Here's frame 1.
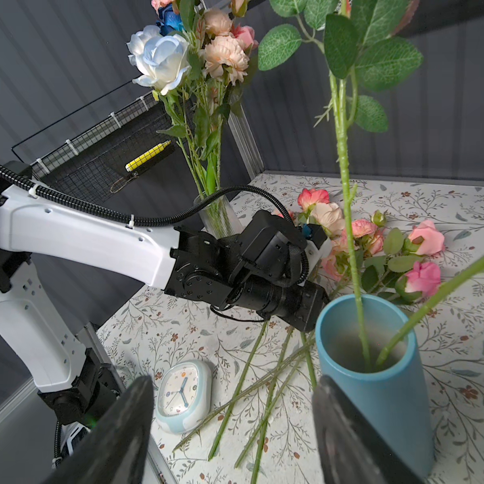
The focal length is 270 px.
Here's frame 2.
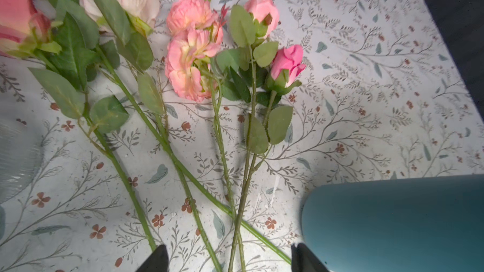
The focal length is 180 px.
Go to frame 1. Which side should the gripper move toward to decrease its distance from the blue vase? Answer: right
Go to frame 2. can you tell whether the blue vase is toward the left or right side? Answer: right
